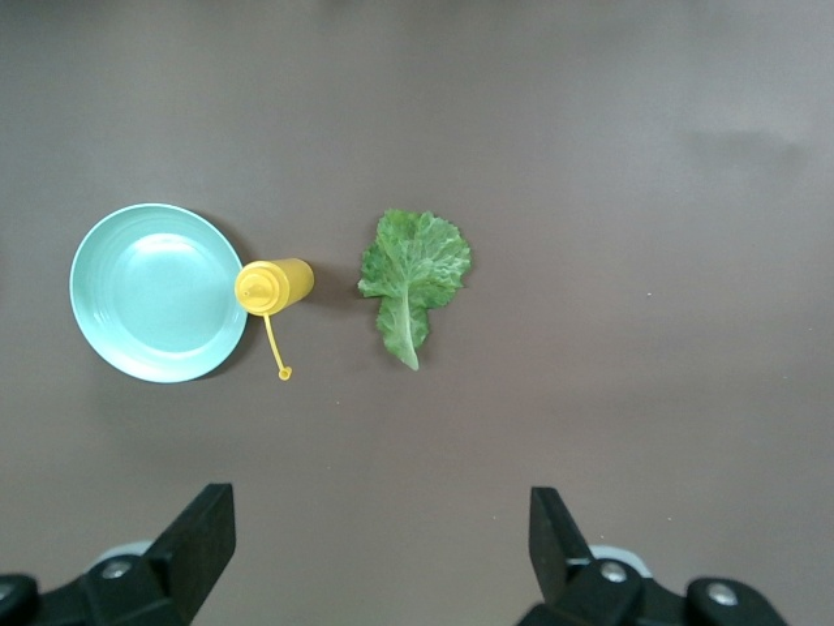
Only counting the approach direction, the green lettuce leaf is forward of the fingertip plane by 39.9 cm.
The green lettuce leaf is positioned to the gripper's right.
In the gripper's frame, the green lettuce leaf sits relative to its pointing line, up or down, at 7.4 cm up.
